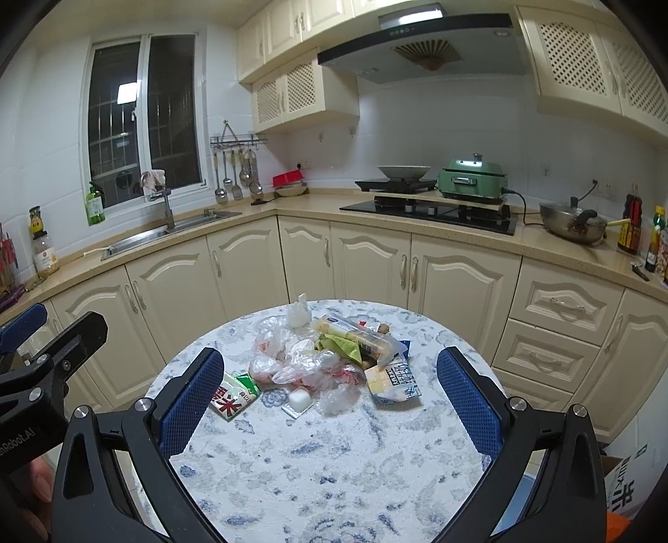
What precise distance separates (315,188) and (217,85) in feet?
3.742

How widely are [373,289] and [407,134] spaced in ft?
2.999

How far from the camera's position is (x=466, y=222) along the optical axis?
81.8 centimetres

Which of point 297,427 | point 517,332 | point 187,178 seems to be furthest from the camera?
point 187,178

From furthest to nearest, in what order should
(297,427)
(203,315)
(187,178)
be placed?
(187,178) → (203,315) → (297,427)

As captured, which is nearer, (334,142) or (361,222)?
(361,222)

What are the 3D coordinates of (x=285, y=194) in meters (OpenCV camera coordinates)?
(-0.320, -0.606, 1.855)

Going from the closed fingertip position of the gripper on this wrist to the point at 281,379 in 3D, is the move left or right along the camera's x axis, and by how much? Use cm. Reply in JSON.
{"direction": "left", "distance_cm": 6.3}

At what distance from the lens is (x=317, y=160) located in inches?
69.49

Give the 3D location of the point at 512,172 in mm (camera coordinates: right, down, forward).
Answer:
(905, -502, 942)

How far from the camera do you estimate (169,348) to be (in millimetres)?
1073

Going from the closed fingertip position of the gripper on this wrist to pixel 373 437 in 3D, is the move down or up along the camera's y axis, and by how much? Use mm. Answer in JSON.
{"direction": "down", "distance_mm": 162}

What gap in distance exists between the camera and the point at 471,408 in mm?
74

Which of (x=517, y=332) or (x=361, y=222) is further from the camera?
(x=361, y=222)

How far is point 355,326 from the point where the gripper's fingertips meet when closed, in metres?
0.271

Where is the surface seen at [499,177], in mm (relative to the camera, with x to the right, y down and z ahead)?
(601, -341, 707)

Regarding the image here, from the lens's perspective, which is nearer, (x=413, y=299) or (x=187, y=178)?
(x=413, y=299)

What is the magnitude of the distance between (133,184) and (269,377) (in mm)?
1681

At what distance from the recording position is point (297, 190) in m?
1.845

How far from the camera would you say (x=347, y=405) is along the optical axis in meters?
0.317

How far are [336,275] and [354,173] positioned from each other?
0.782 metres

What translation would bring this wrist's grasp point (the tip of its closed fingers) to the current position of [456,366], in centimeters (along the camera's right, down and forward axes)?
(5.0, 0.0, -4.0)

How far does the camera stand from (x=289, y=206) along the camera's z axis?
54.41 inches

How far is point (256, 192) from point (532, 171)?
1771 mm

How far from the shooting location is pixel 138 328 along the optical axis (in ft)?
3.091

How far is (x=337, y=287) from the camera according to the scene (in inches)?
48.88

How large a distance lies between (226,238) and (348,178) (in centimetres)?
91.3
